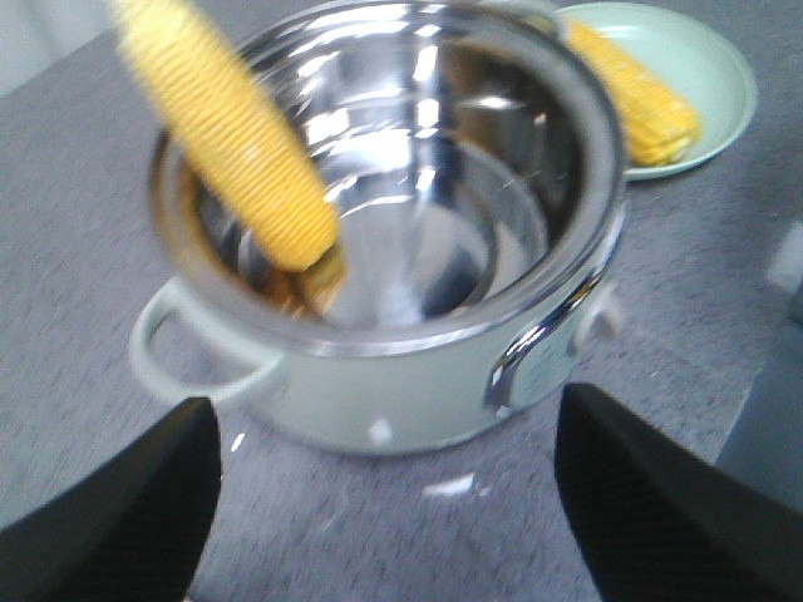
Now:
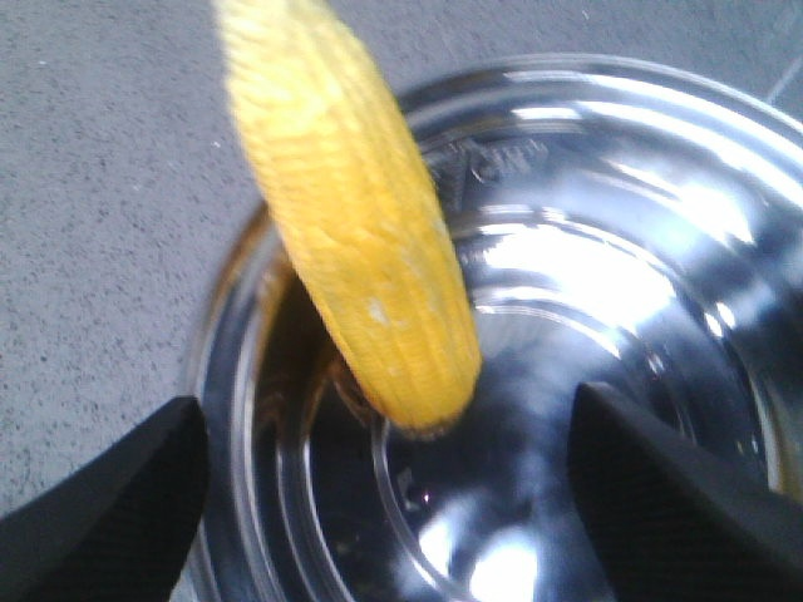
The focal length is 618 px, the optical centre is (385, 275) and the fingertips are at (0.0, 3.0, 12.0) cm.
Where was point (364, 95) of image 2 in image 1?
[197, 15]
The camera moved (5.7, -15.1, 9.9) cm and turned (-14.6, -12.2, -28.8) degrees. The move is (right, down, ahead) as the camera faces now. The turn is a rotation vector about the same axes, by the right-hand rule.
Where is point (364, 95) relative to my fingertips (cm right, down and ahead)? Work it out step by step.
In image 1: (197, 15)
Lens distortion: small
With the camera's turn undone = (197, 15) rotated by (14.6, 12.2, 28.8) degrees = (521, -221)
Disparity in y = -221 - 95 = -316 px
Pixels from centre = -221 - 275 = -496 px
Depth = (focal length * move down - pixels from centre * move ahead) / disparity = (618 * (-15.1) - (-496) * 9.9) / (-316) = (-9331.8 - (-4910.4)) / (-316) = -4421.4 / (-316) = 14.0 cm
Right of the camera = (x - centre x) * depth / focal length = (364 - 385) * 14.0 / 618 = -0.5 cm
Down from the camera = (y - centre y) * depth / focal length = (95 - 275) * 14.0 / 618 = -4.1 cm
From the fingertips = (right, down, depth) - fingertips = (-0.5, -4.1, 14.0) - (0.0, 3.0, 12.0) = (-0.5, -7.1, 2.0) cm
Between the fingers? no
